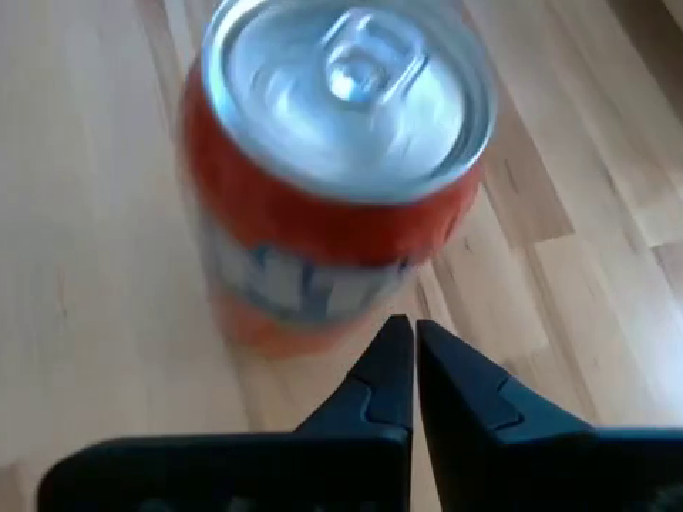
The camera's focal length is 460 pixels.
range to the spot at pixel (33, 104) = 20 cm
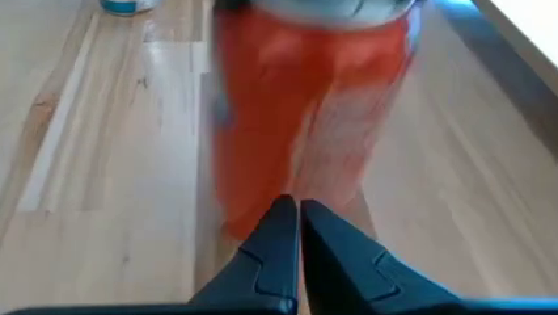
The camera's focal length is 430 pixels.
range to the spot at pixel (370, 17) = 11 cm
